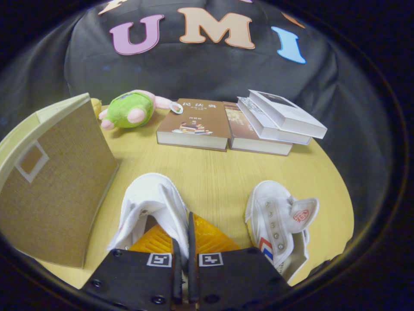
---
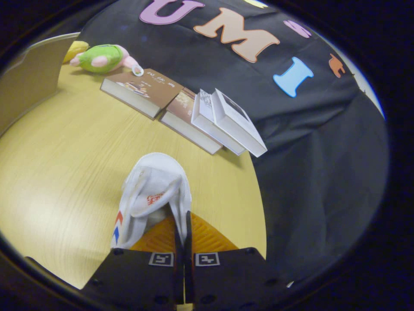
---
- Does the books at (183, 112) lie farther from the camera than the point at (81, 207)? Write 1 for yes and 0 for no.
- 1
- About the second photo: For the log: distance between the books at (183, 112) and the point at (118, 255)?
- approximately 31.4 cm
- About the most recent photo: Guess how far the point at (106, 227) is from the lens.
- approximately 11.4 cm
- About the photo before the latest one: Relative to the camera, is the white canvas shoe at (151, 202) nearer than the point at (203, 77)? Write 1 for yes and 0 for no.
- 1
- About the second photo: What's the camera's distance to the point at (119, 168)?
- approximately 17.2 cm
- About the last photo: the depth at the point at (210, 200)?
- approximately 25.8 cm
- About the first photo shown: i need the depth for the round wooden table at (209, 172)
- approximately 25.9 cm
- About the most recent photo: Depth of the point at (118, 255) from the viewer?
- approximately 5.2 cm
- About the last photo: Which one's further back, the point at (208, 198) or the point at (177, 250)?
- the point at (208, 198)
